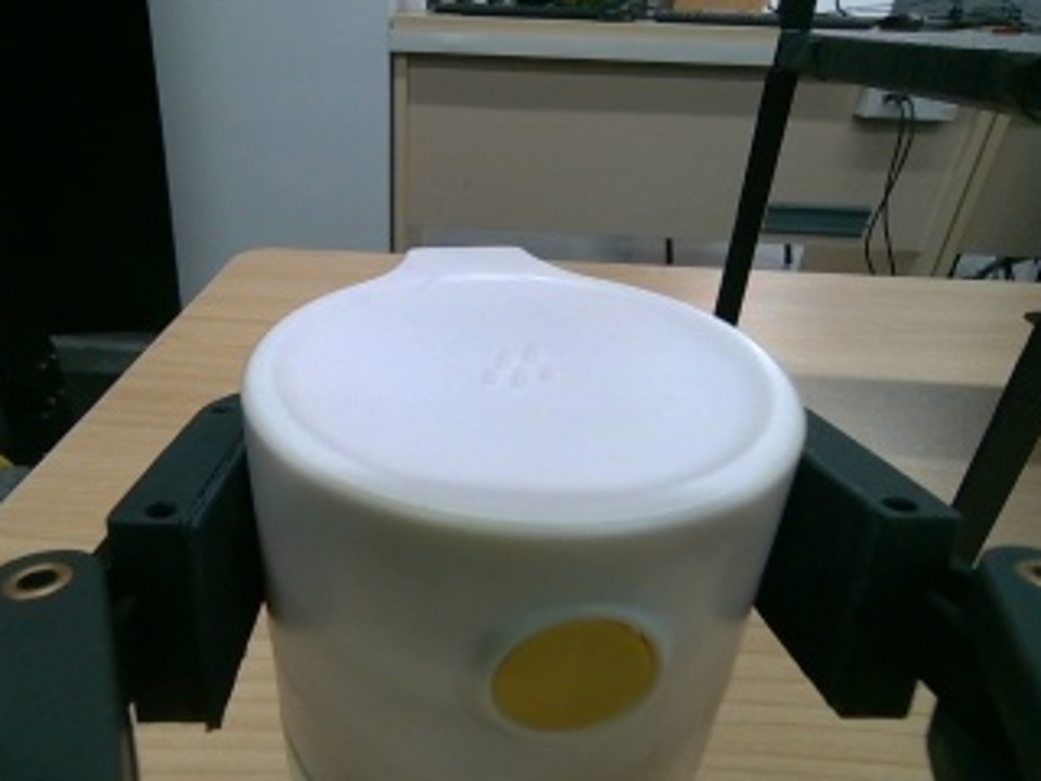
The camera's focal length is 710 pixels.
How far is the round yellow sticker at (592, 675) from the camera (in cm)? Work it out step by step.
Actual size: about 1.6 cm
Edge pixels: (496, 675), (655, 675)
Size in pixels = 655 - 496 = 159 px
Distance from the camera = focal length * actual size / size in pixels = 710 * 1.6 / 159 = 7.1 cm
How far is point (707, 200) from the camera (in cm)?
146.6
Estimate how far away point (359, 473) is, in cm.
6.3
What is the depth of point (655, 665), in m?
0.067
